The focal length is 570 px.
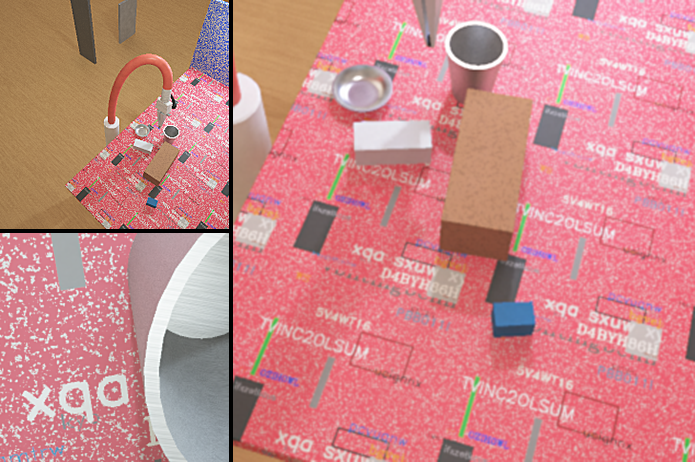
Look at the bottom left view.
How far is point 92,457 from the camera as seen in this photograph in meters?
0.23

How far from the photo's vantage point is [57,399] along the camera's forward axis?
0.703 ft

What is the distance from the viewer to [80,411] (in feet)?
0.71

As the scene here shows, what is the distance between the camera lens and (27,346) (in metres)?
0.20

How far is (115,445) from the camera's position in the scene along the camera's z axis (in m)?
0.22

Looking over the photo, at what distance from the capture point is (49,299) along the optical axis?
0.20 metres
